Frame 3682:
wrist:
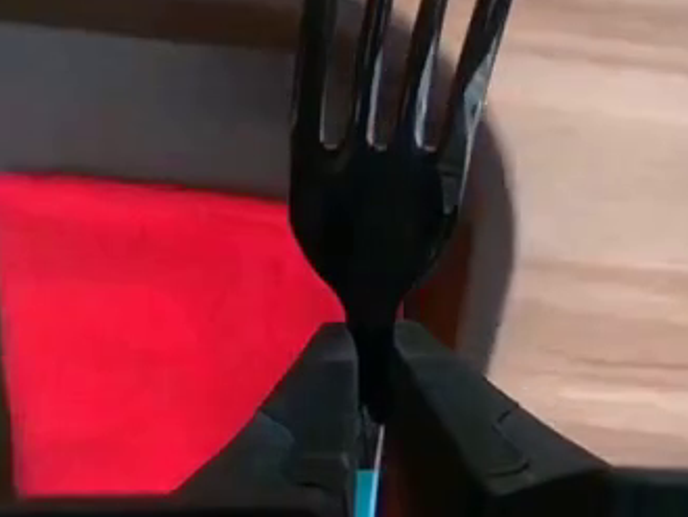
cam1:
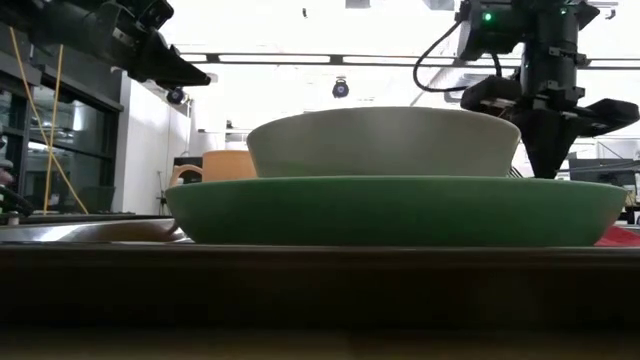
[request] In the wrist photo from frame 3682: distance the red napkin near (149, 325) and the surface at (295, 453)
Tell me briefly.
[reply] Best guess: 13.5 cm.
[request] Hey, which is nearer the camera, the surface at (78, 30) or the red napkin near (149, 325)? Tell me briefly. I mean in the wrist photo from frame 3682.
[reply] Should be the surface at (78, 30).
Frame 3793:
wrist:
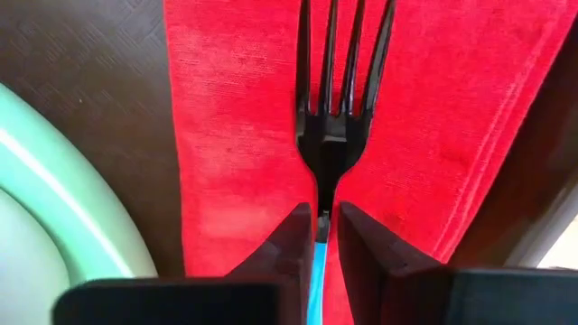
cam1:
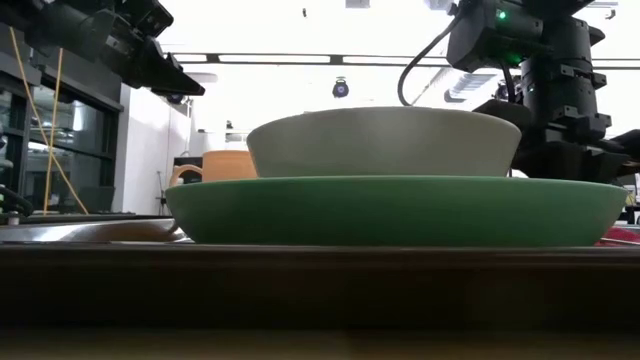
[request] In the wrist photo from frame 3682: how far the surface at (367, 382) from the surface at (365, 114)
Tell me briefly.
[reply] Straight line: 3.7 cm.
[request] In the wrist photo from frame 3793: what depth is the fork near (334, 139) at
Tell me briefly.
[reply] Around 9.8 cm.
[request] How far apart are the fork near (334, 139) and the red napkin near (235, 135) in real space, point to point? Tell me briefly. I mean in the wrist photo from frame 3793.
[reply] 3.5 cm or so.
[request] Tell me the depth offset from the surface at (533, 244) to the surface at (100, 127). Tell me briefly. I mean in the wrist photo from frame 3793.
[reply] by 2.5 cm
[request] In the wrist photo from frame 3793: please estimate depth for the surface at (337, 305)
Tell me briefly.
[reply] 13.2 cm or so.
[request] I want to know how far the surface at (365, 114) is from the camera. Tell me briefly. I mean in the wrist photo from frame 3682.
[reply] Estimated at 9.6 cm.
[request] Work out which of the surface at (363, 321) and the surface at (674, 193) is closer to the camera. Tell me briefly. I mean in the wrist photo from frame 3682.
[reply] Looks like the surface at (363, 321).
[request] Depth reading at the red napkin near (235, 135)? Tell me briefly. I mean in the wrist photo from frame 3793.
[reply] Around 10.5 cm.
